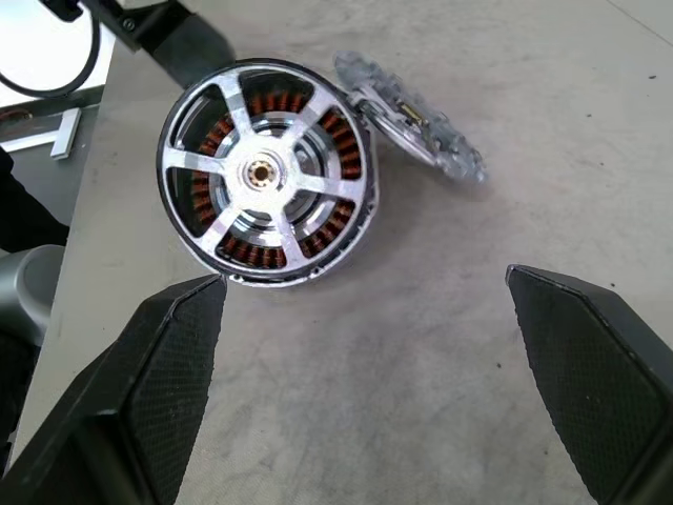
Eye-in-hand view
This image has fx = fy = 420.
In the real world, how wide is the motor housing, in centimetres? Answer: It measures about 8.1 cm.
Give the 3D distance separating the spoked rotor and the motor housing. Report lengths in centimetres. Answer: ~3.7 cm
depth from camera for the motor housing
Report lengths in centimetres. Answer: Somewhere near 15.5 cm.
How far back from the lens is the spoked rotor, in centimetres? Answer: Depth: 15.6 cm.
